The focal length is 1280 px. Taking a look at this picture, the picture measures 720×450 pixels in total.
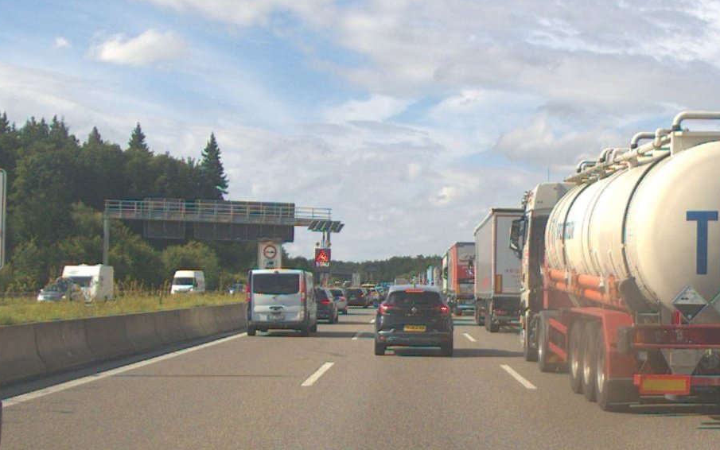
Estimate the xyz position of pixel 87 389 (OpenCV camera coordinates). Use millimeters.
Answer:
(-4049, 2333, 19350)

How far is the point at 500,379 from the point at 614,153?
4.32m

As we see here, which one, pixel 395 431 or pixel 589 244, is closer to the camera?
pixel 395 431

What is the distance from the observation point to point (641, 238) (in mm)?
14512

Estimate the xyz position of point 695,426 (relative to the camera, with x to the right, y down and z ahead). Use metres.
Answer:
(3.73, 2.13, 13.97)

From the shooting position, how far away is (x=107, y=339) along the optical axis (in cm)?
2769

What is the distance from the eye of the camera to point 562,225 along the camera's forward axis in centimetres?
2295

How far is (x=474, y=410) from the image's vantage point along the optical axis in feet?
52.5

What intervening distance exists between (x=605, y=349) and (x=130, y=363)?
12.1 m

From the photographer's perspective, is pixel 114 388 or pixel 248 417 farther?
pixel 114 388

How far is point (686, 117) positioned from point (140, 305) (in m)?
22.0

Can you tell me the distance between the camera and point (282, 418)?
1496 centimetres

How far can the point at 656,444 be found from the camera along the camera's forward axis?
1298 centimetres

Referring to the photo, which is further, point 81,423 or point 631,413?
point 631,413

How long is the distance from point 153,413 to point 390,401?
127 inches

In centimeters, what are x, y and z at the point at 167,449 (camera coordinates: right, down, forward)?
(-181, 202, 1220)

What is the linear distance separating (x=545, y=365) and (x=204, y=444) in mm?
11992

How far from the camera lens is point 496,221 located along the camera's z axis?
138ft

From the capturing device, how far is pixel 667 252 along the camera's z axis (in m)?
14.5

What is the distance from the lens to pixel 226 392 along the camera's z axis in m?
18.7

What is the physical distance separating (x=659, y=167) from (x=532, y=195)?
1199 cm

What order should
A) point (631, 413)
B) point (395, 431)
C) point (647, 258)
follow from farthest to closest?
point (631, 413), point (647, 258), point (395, 431)

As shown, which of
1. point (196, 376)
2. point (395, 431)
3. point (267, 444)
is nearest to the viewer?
point (267, 444)
